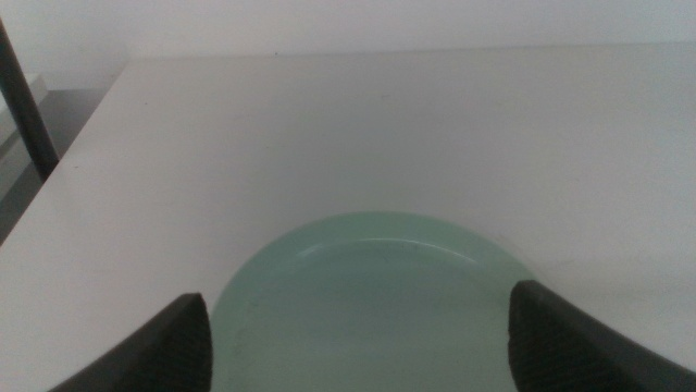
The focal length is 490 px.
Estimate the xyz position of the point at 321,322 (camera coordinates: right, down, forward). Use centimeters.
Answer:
(-1.8, 6.9, 27.4)

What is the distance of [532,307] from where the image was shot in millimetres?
105

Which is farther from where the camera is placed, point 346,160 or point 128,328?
point 346,160

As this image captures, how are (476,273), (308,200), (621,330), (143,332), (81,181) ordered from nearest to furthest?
1. (143,332)
2. (621,330)
3. (476,273)
4. (308,200)
5. (81,181)

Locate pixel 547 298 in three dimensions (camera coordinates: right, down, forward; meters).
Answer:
(0.041, 0.021, 0.104)

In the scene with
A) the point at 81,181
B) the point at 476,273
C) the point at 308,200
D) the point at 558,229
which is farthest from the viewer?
the point at 81,181

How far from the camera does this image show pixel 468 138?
17.28 inches

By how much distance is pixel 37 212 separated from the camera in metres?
0.361

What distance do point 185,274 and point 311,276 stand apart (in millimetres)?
79

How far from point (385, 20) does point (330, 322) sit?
0.422m

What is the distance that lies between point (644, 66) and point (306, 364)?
0.525m

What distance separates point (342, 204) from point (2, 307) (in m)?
0.220

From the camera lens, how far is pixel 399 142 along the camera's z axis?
17.14 inches

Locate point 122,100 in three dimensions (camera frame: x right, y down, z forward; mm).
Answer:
(-238, -101, 511)

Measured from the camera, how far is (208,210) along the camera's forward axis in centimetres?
36.1

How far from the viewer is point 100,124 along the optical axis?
0.469 metres

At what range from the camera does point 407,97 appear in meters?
0.509

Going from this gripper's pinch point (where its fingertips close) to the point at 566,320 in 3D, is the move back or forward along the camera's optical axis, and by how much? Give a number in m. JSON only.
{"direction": "back", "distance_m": 0.025}

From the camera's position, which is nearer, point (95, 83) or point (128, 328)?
point (128, 328)

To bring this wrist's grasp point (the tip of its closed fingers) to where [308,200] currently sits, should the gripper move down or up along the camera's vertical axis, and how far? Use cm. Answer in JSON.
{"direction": "up", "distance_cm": 2.7}

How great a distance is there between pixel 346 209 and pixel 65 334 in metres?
0.188

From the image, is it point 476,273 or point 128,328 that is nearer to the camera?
point 128,328

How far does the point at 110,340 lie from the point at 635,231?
1.090 feet

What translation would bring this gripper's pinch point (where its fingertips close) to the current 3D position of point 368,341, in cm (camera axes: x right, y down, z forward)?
(0.4, 4.8, 14.5)

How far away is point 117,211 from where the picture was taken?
1.185 feet

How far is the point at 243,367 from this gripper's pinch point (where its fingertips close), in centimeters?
15.7

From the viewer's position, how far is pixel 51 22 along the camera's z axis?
56.9cm
